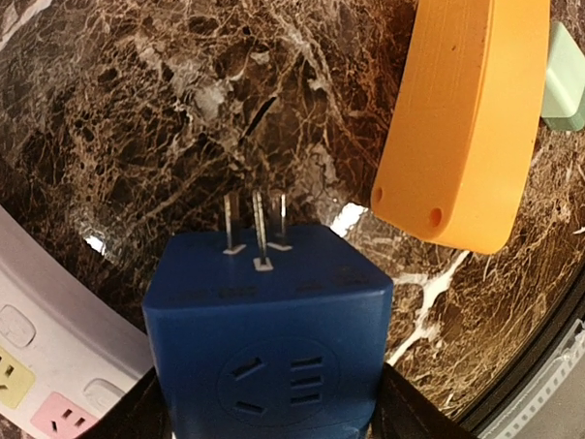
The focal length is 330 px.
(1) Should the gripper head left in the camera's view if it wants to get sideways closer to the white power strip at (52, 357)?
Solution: yes
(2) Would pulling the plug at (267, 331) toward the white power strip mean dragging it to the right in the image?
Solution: no
